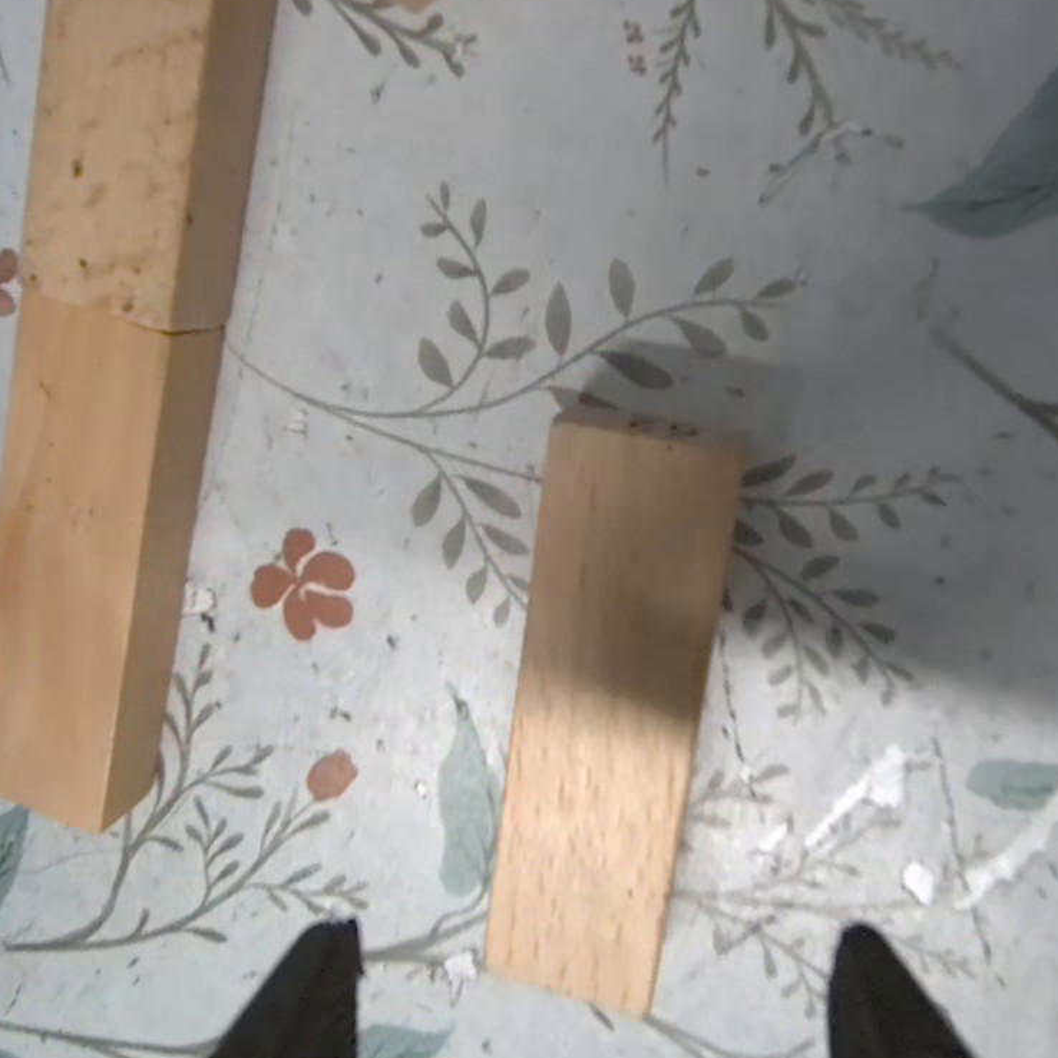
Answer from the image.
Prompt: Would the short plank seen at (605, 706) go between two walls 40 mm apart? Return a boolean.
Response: True

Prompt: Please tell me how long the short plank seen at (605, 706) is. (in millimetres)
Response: 76 mm.

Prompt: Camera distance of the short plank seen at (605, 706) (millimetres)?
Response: 126 mm.

